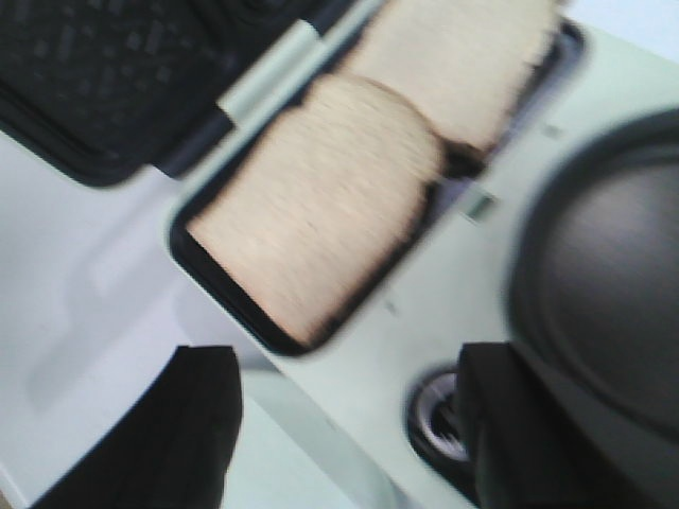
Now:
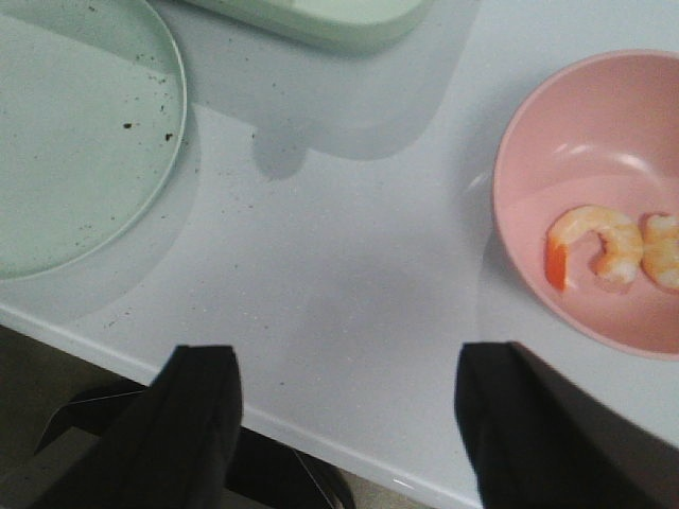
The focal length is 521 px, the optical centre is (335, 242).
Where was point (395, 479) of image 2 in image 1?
out of view
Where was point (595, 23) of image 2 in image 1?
out of view
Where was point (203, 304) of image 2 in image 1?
out of view
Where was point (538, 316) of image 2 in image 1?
out of view
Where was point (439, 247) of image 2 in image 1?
out of view
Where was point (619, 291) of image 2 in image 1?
out of view
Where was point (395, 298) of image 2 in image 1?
out of view
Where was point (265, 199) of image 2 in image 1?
out of view
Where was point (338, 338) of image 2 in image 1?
out of view
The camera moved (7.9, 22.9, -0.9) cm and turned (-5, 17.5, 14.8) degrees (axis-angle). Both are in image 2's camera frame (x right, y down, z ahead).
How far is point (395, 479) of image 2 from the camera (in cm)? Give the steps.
In image 1: out of view, so can't triangulate
Depth ≈ 25.7 cm
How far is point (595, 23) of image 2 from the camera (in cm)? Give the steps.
In image 1: out of view, so can't triangulate
Depth ≈ 30.4 cm
